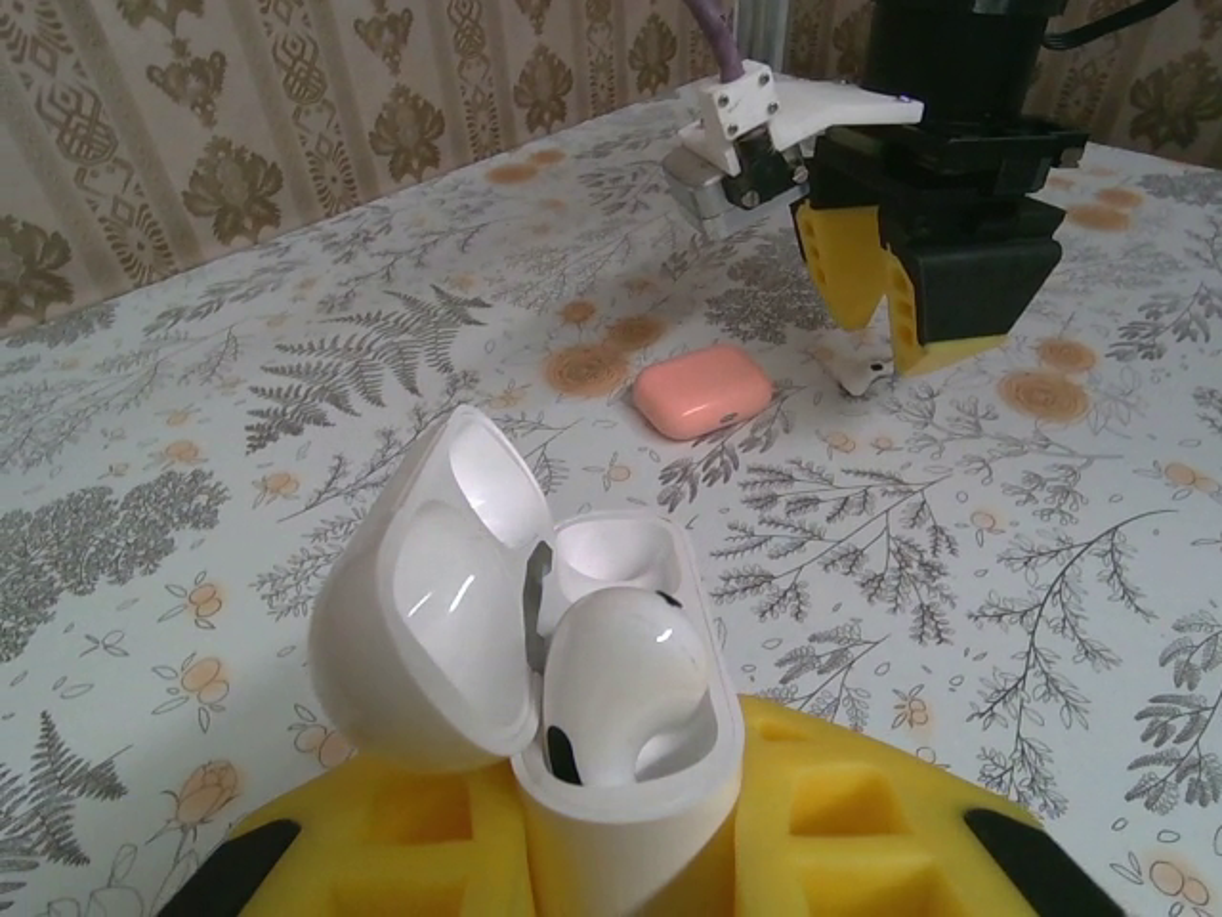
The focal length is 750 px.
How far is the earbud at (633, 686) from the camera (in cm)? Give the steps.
Real size ≈ 1.5 cm
Opposite edges: (543, 686), (707, 686)
Size in pixels = 707 - 543 = 164 px
Depth = focal length · real size / size in pixels = 750 · 1.5 / 164 = 6.9 cm
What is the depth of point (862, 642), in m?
0.256
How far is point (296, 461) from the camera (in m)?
0.336
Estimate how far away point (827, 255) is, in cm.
32.1
